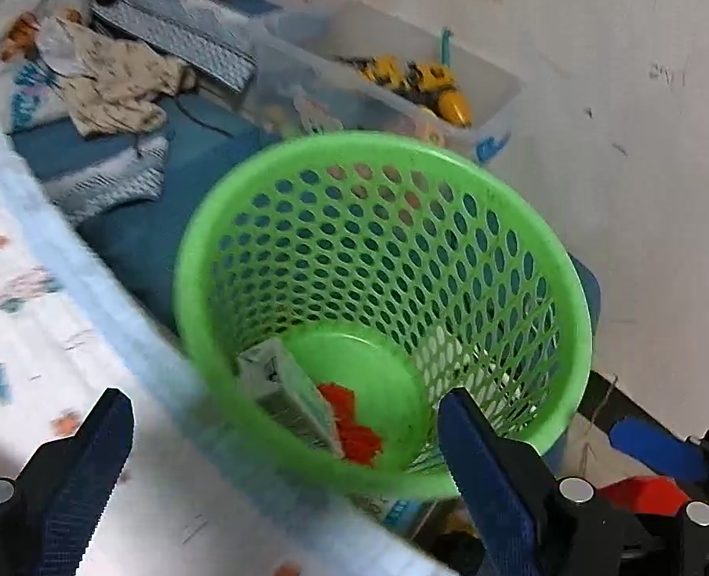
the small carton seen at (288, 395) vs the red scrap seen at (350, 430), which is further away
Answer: The red scrap
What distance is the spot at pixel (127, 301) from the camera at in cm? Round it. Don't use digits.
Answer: Twenty-seven centimetres
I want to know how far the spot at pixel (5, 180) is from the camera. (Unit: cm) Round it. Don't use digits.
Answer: Thirty-one centimetres
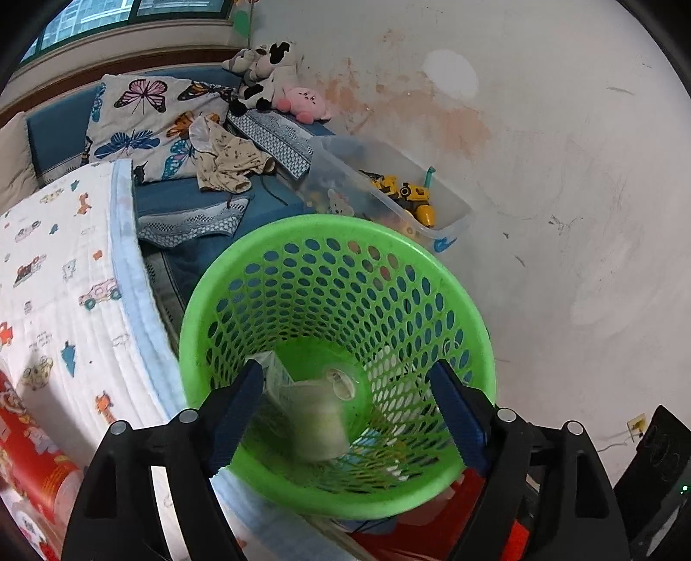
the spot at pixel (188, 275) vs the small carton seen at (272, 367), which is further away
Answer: The spot at pixel (188, 275)
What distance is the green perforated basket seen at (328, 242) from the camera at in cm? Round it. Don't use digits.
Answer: Twenty-eight centimetres
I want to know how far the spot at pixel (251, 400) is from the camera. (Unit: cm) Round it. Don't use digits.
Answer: Ten centimetres
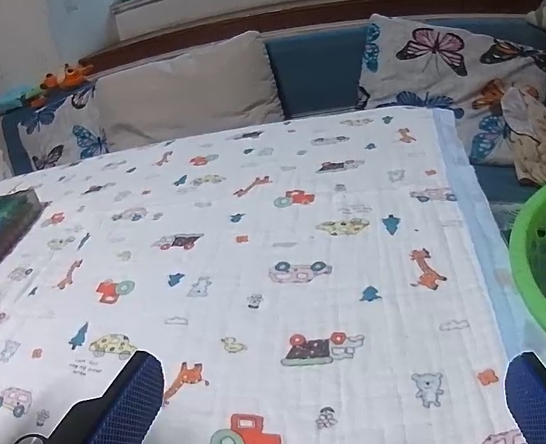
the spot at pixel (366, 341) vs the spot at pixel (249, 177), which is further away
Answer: The spot at pixel (249, 177)
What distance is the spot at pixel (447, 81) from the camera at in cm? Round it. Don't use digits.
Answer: One hundred fifteen centimetres
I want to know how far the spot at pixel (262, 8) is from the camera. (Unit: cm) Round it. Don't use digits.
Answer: One hundred eighty-two centimetres
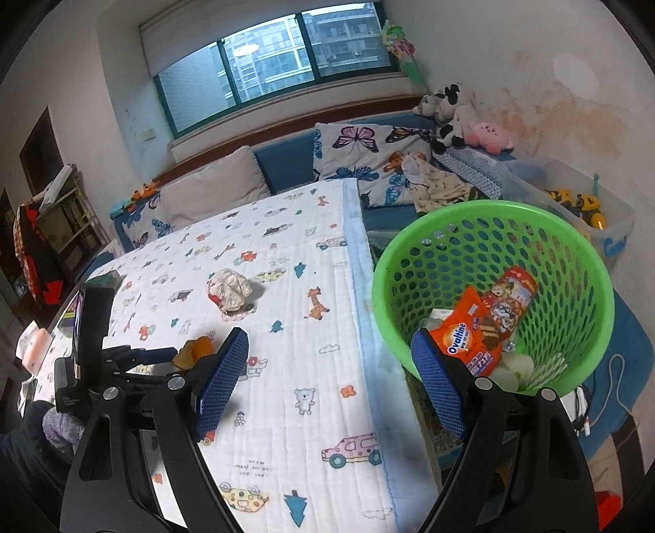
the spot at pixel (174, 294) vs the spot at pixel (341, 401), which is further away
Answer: The spot at pixel (174, 294)
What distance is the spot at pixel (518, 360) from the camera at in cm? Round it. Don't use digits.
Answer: Twenty-one centimetres
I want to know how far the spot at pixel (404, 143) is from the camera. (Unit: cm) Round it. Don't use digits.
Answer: One hundred nine centimetres
